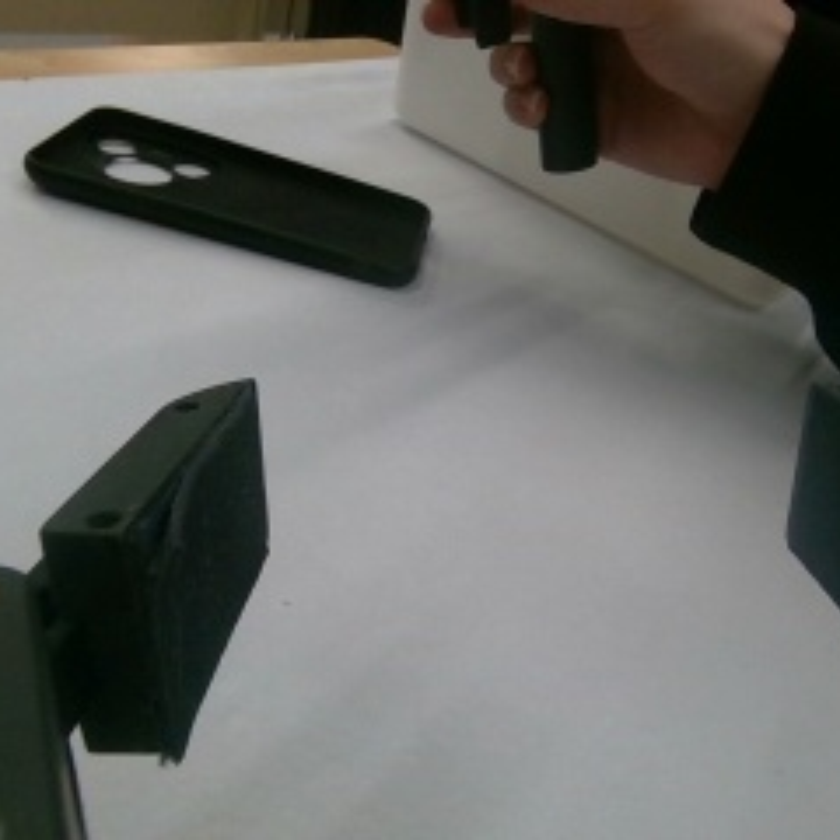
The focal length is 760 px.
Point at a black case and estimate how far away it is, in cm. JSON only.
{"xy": [243, 197], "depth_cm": 34.7}
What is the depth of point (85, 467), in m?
0.206
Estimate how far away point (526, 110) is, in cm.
31.4
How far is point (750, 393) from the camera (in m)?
0.331
